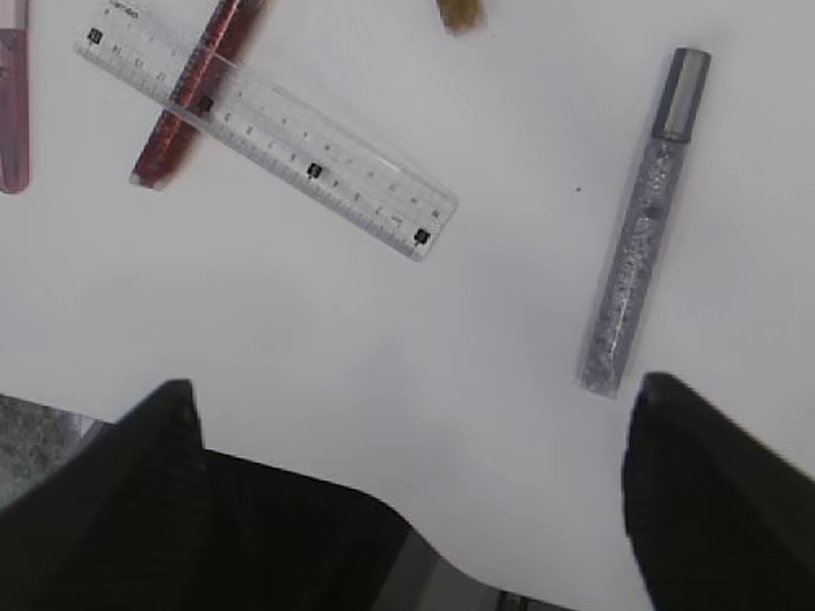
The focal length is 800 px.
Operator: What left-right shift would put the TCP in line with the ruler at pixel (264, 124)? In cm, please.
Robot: Something like 5.3 centimeters left.
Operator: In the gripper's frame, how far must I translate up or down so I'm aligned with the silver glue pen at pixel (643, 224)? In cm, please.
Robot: For the arm to point straight at the silver glue pen at pixel (643, 224), its up/down shift in the gripper's own frame is 4.3 centimeters down.
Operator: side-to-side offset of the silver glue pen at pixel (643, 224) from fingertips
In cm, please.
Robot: Roughly 8.7 centimeters right for the silver glue pen at pixel (643, 224).
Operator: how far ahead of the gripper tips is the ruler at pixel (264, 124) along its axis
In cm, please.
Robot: The ruler at pixel (264, 124) is 20.6 centimeters ahead.
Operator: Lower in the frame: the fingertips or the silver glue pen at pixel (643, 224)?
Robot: The fingertips are lower in the frame.
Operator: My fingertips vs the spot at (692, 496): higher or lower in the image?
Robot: In the image, the fingertips appear higher than the spot at (692, 496).
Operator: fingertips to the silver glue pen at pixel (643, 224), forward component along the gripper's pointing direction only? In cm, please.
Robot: Approximately 16.1 centimeters.
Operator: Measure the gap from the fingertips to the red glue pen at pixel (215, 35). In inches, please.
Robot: 9.0 inches, roughly.
